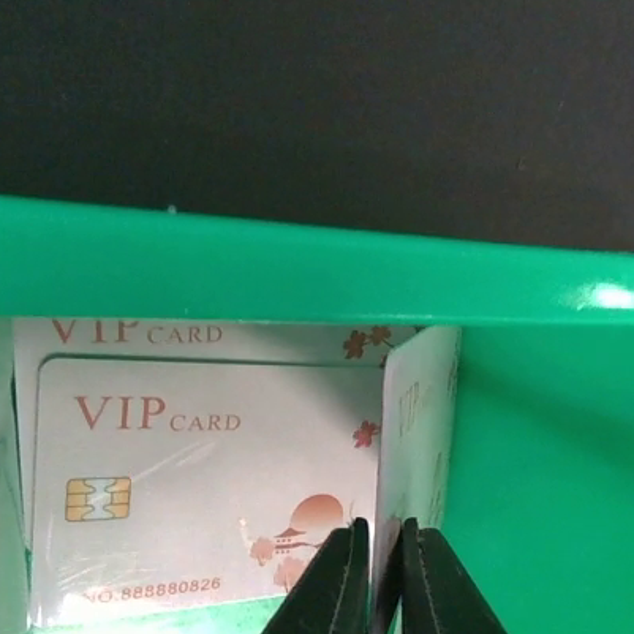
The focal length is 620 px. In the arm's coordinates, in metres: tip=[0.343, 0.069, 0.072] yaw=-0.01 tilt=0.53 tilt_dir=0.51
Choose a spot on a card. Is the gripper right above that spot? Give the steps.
Card: pixel (196, 481)
Spot straight below the gripper: (290, 458)
Gap right in the picture ≈ -0.021 m
Gap up in the picture ≈ -0.002 m
Picture right, in the arm's axes = (cos(yaw), sin(yaw)) = (cos(-0.01), sin(-0.01)) = (1.000, -0.010)
Picture up, in the arm's axes = (-sin(yaw), cos(yaw)) = (0.010, 1.000)
Move = gap right * picture right + gap up * picture up = -0.021 * (1.000, -0.010) + (-0.002) * (0.010, 1.000) = (-0.021, -0.002) m
Goal = tip + move = (0.343, 0.069) + (-0.021, -0.002) = (0.322, 0.067) m
Length of the move = sqrt((-0.021)^2 + (-0.002)^2) = 0.021 m
Lined up (within 0.02 m)? 0.021 >= 0.02, so no
